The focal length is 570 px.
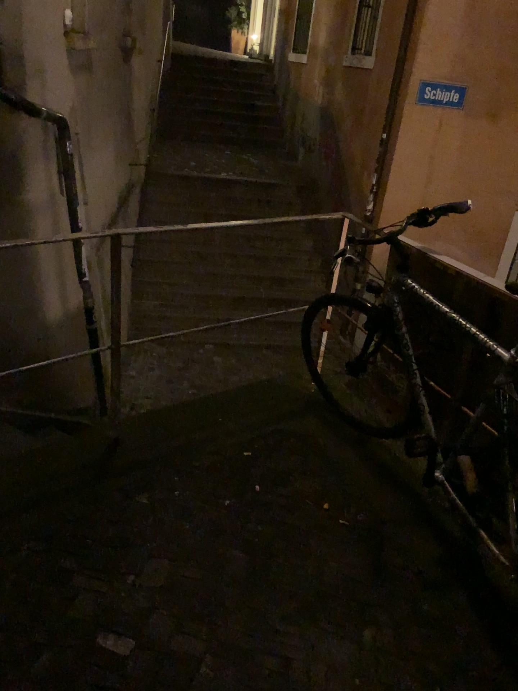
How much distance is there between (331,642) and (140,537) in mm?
703

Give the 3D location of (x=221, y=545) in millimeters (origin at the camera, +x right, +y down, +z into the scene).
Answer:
(-124, 698, 1929)

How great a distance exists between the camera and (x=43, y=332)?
377 cm

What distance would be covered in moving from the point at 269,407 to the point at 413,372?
0.76 meters

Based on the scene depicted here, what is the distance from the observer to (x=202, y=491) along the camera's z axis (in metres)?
2.17

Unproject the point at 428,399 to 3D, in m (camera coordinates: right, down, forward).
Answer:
(0.68, 0.25, 2.28)

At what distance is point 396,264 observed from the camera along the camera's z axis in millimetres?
2330

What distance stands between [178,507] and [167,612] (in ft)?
1.47

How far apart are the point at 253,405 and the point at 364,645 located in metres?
1.28

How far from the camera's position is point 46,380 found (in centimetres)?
412

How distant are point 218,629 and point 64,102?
137 inches

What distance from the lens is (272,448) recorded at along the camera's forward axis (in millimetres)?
2473

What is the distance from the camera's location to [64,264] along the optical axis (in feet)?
12.9

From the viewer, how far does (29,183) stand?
3.36m

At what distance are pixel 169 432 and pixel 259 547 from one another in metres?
0.74

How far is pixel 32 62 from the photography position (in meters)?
3.17

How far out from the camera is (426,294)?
87.1 inches

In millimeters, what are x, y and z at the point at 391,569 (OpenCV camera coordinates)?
(446, 775, 1915)
